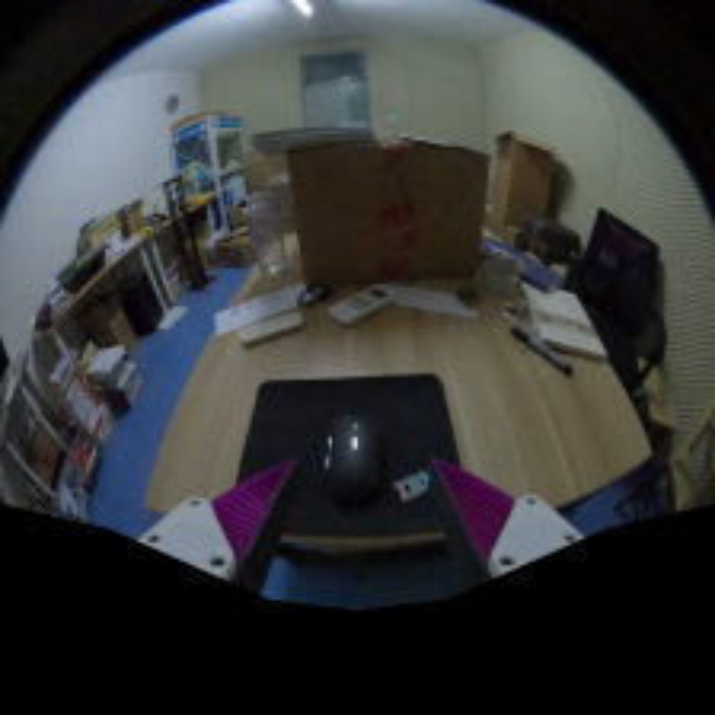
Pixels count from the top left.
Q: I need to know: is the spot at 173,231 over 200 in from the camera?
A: No.
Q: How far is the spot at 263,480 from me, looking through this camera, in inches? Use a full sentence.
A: The spot at 263,480 appears at a camera distance of 5.0 in.
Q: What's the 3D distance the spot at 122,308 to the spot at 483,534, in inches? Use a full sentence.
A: The 3D distance between the spot at 122,308 and the spot at 483,534 comes to 94.2 in.
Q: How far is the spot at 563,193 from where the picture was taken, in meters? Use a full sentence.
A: The distance from the camera to the spot at 563,193 is 1.397 m.
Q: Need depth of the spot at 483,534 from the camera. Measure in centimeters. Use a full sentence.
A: In camera coordinates, the spot at 483,534 has a depth of 7.6 cm.
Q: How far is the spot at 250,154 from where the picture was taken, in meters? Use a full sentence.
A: Looking through the camera, the spot at 250,154 is about 2.358 m away.
